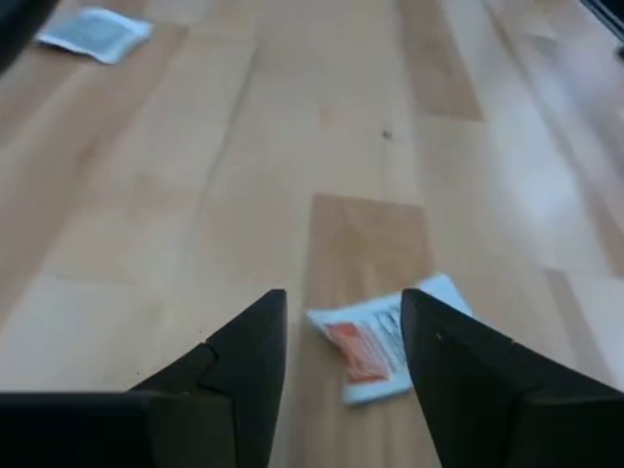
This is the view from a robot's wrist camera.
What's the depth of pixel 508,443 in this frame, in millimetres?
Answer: approximately 60 millimetres
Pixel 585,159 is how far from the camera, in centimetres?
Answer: approximately 21.6 centimetres
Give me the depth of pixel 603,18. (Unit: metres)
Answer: approximately 0.363 metres
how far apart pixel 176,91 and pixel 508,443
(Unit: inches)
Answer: approximately 8.5 inches
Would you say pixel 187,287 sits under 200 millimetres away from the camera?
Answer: yes
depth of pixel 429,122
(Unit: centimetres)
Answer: approximately 22.5 centimetres
